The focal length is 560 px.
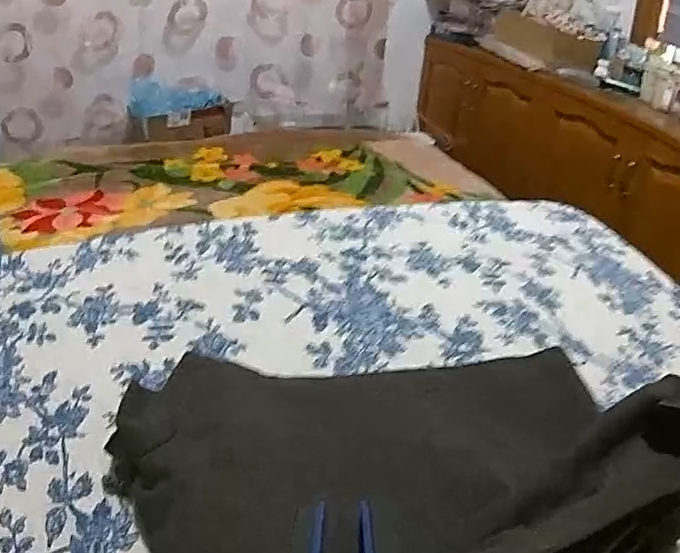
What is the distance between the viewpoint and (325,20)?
2003 mm

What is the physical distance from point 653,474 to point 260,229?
12.87 inches

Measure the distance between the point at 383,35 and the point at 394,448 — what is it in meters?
2.158

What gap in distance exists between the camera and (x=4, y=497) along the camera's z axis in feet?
0.661

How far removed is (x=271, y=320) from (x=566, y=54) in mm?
1742

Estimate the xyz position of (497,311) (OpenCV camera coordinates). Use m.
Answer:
(0.104, 0.022, 0.357)

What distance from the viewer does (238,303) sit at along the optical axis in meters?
0.339

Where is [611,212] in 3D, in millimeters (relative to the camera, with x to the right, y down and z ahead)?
(778, -207, 1478)

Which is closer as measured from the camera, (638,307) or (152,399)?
(152,399)

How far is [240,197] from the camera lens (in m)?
1.153

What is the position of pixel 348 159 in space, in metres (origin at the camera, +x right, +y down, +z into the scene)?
(0.020, -0.296, 1.389)

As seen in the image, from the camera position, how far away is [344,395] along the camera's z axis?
0.259 metres

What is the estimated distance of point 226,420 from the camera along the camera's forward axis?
22.6cm

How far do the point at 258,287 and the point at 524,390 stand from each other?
17.7cm

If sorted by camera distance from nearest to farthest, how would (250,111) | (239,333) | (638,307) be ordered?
(239,333), (638,307), (250,111)

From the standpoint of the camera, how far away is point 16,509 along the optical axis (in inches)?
7.77

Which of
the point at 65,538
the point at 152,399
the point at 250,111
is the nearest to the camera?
the point at 65,538

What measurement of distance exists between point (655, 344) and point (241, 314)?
0.924 ft

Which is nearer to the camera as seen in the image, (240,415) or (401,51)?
(240,415)

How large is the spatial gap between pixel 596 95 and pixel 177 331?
158.6cm

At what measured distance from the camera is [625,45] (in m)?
1.699

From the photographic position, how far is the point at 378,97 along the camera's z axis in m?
2.233

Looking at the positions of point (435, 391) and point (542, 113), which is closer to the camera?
point (435, 391)
